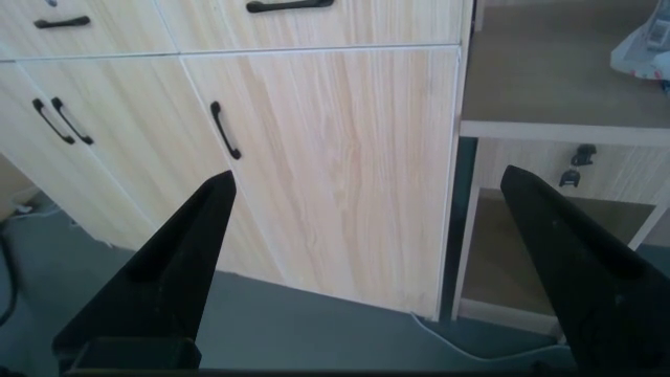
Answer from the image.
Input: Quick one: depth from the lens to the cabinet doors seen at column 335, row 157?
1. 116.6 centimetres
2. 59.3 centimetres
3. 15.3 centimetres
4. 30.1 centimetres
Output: 2. 59.3 centimetres
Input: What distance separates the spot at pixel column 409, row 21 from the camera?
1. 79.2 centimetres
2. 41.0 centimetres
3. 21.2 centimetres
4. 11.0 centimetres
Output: 2. 41.0 centimetres
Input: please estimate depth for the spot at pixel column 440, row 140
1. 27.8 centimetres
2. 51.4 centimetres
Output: 2. 51.4 centimetres
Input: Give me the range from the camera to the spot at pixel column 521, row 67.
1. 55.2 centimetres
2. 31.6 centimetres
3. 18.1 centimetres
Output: 1. 55.2 centimetres
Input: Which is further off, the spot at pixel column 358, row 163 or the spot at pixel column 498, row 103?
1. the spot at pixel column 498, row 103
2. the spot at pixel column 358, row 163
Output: 2. the spot at pixel column 358, row 163
